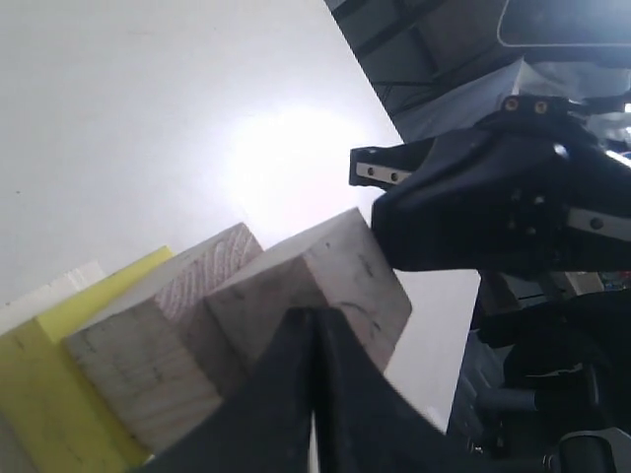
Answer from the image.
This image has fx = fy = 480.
> Can you estimate how far the surface at column 100, row 448 is from the surface at column 326, row 61, in cm?
68 centimetres
> does the camera sit more than 110 centimetres from the surface at column 540, row 329
Write 1 for yes and 0 for no.
1
> Find which of the surface at column 214, row 298 and the surface at column 326, row 61 lies farther from the camera.
the surface at column 326, row 61
> If I drew a straight line from the surface at column 577, row 351 to the surface at column 111, row 243, how long would it be, in cm?
133 centimetres
> I want to know how far the surface at column 111, row 243 is from the camera. (Unit: cm)
35 centimetres
> Could you estimate how far the surface at column 100, row 448 is from the camera, in cm?
16 centimetres
> Can you tell me whether the surface at column 245, row 208 or the surface at column 577, row 351 is closer to the camera?
the surface at column 245, row 208
> Roughly how far is the surface at column 214, row 298 from the surface at column 540, row 329 in the actual scene, in cm?
150 centimetres
